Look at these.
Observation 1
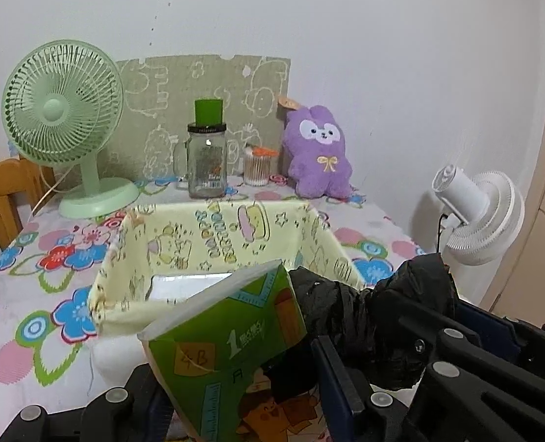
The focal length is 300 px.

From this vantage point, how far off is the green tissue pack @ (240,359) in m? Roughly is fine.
0.09 meters
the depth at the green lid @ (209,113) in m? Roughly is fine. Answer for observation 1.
0.51 meters
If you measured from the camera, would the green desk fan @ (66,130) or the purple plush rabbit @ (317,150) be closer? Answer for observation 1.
the green desk fan
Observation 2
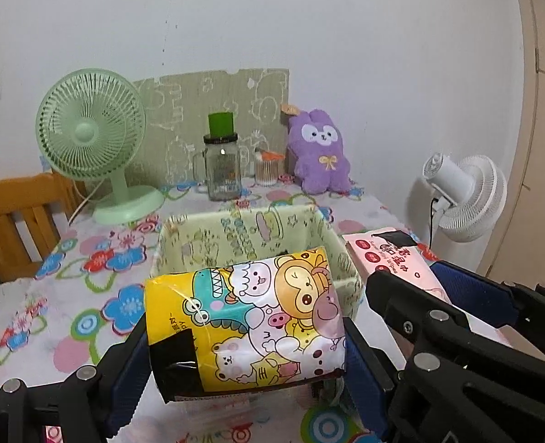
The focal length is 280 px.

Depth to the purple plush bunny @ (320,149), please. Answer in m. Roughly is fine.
0.62 meters
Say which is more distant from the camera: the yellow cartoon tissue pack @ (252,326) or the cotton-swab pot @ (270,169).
the cotton-swab pot
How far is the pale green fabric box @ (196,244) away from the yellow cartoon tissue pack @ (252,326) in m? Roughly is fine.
0.27 meters
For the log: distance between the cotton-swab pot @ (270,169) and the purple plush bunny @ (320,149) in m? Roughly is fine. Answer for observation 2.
0.13 meters
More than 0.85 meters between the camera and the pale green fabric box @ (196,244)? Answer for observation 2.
no
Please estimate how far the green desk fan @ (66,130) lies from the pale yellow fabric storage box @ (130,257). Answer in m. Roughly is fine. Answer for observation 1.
0.28 meters
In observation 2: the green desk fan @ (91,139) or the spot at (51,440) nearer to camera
the spot at (51,440)
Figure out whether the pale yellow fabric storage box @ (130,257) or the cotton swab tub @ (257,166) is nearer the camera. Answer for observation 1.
the pale yellow fabric storage box
